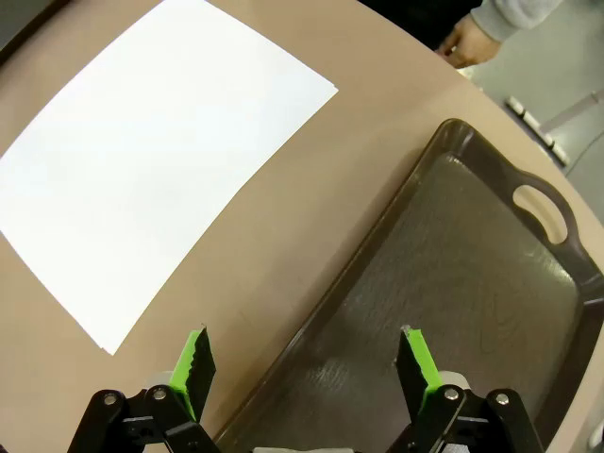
1. Under 50 cm from the camera, the point at (104, 125)? Reply YES or NO.
YES.
2. Measure the straight-line distance from the point at (176, 131) to the point at (566, 64). Report lengths in centimeters. No need to be exact.
265 cm.
3. Range to the point at (416, 171) in centimeters? No need to be exact.
25 cm.
4. how far away is the point at (360, 141) from the camera in this shot
Report lengths in centimeters. No need to be exact.
28 cm.
5. Depth estimate for the point at (176, 131), please. Report lengths in centimeters. No need to be exact.
26 cm.
